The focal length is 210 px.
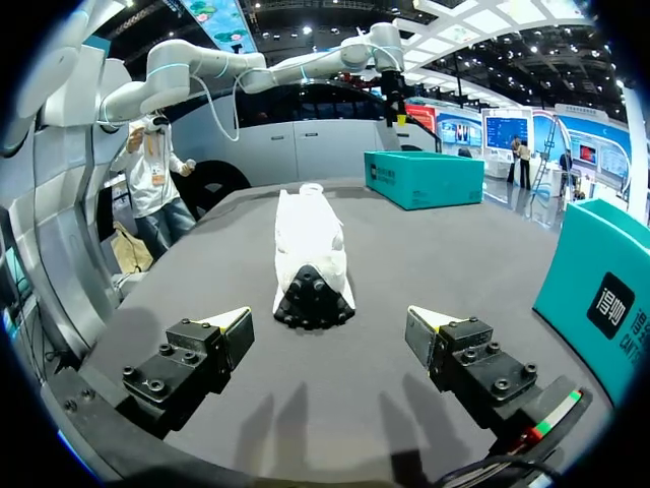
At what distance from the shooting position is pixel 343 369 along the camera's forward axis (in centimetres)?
16.3

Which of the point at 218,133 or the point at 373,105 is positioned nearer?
the point at 218,133

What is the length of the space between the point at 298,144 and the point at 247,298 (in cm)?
256.3

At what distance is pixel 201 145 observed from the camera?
2.256 meters

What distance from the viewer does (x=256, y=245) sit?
0.415m

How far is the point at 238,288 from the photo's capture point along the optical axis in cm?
28.4

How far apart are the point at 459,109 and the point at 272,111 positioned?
6.625 metres

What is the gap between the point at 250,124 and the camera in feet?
7.775

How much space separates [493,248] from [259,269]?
423 millimetres

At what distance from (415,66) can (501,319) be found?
25.497ft

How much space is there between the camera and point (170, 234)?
107.7cm

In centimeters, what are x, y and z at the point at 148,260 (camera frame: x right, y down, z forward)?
(-145.7, 21.2, 127.1)

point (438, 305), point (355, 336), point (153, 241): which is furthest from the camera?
point (153, 241)

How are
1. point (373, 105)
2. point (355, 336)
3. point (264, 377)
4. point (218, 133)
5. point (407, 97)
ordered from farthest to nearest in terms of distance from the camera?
1. point (373, 105)
2. point (218, 133)
3. point (407, 97)
4. point (355, 336)
5. point (264, 377)

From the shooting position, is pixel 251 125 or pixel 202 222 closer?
pixel 202 222

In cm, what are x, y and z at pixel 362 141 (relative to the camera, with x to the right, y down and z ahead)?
(42.1, -121.2, 262.6)

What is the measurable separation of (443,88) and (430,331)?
8342mm

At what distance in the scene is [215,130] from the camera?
223.4cm

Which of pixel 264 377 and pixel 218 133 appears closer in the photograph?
pixel 264 377

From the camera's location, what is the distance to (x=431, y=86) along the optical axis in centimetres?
551.0

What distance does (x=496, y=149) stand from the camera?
15.990 ft

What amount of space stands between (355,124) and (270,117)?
3.625ft

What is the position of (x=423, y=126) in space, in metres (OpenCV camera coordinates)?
(1.355, -1.568, 2.649)
